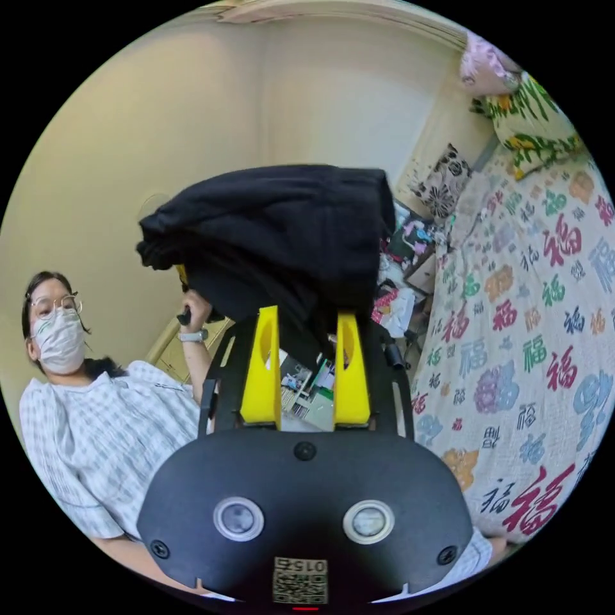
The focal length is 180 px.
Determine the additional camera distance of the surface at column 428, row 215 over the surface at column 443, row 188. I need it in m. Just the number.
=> 0.40
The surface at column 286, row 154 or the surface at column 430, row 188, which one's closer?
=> surface at column 430, row 188
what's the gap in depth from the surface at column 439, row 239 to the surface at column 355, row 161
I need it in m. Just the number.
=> 0.30
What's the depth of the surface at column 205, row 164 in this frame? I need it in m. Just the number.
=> 1.22
